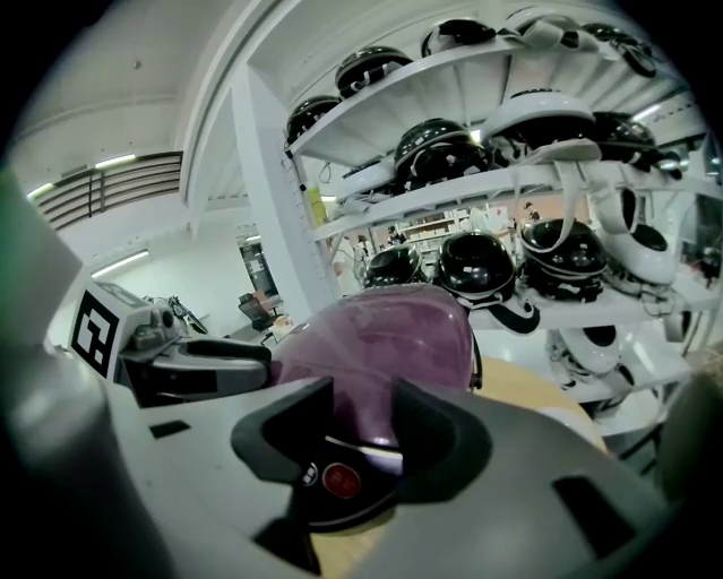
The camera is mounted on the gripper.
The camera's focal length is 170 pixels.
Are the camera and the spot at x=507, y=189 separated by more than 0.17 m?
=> Yes.
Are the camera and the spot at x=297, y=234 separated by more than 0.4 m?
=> Yes.
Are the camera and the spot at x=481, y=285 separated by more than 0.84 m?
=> No.
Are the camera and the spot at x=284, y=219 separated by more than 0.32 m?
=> Yes.
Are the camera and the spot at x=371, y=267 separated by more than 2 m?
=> No.
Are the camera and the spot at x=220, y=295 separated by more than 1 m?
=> Yes.
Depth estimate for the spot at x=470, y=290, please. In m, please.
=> Judging by eye, the spot at x=470, y=290 is 0.521 m from the camera.
